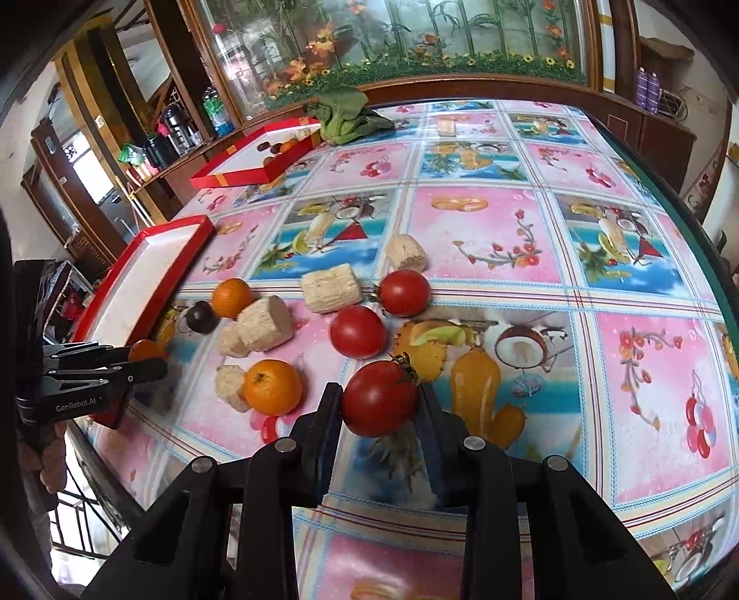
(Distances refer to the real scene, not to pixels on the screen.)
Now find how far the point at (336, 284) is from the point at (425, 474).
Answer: The direct distance between the point at (425, 474) and the point at (336, 284) works out to 0.127 metres.
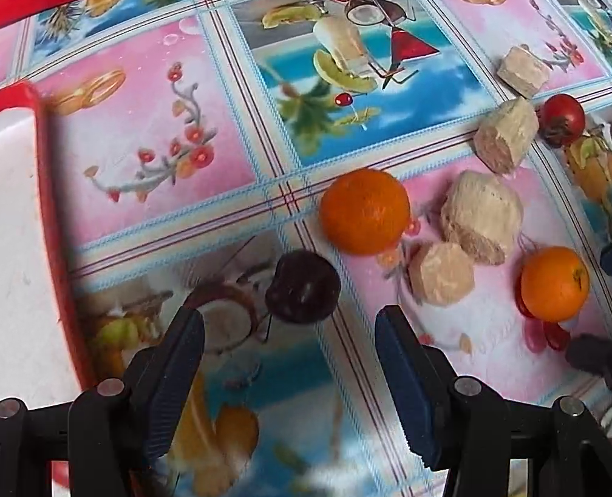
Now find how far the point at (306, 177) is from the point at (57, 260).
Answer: The direct distance between the point at (57, 260) and the point at (306, 177) works out to 0.117 metres.
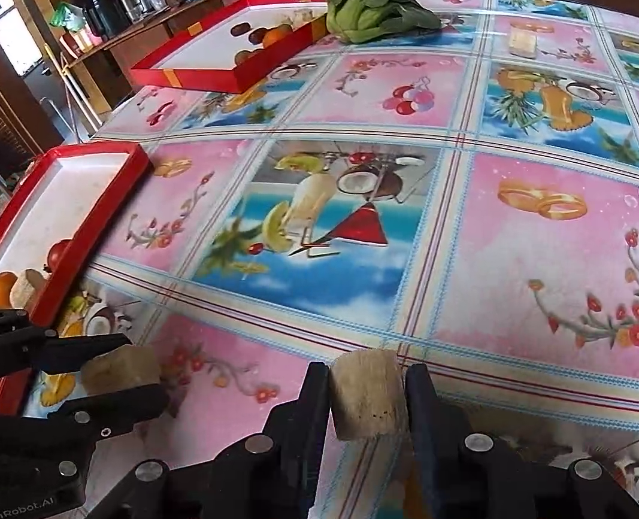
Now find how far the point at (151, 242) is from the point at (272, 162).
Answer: The direct distance between the point at (272, 162) and the point at (151, 242) works out to 0.105 metres.
